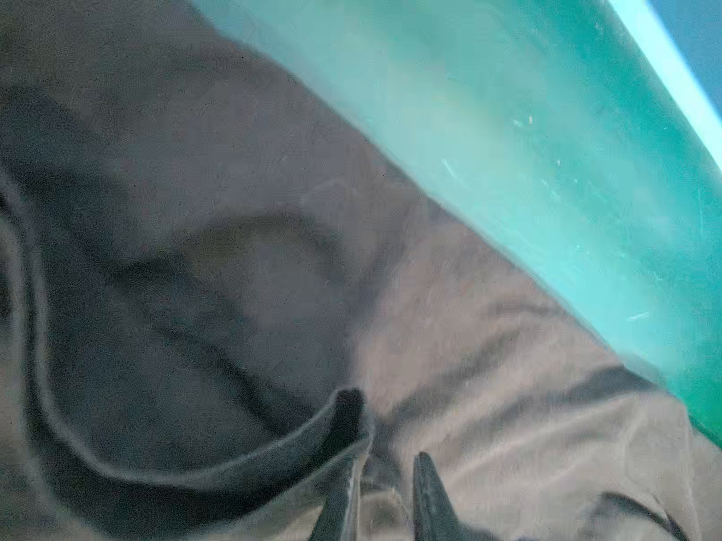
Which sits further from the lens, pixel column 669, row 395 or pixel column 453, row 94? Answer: Pixel column 669, row 395
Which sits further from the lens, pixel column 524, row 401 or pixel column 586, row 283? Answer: Pixel column 586, row 283
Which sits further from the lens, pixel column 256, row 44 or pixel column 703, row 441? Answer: Pixel column 703, row 441
